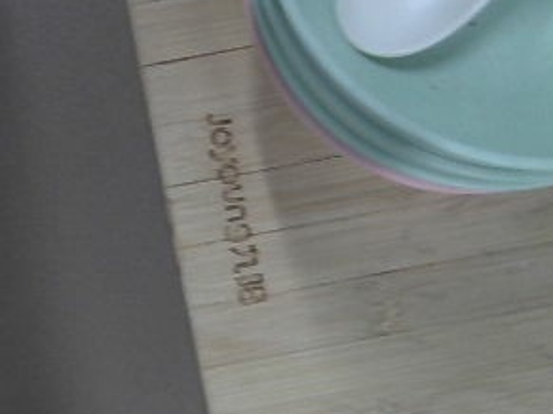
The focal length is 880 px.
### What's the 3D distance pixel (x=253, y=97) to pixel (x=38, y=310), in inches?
4.4

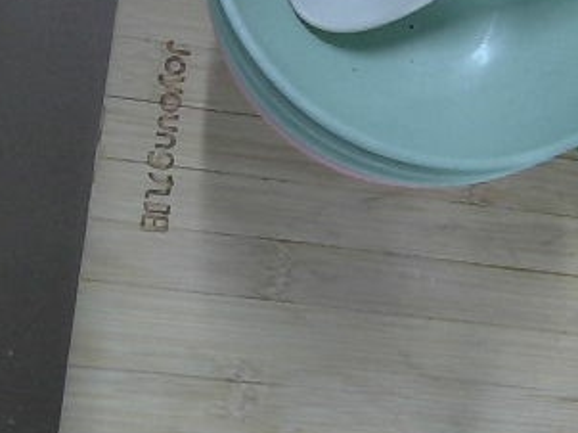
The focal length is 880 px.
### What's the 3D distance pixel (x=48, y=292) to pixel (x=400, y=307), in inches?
5.2

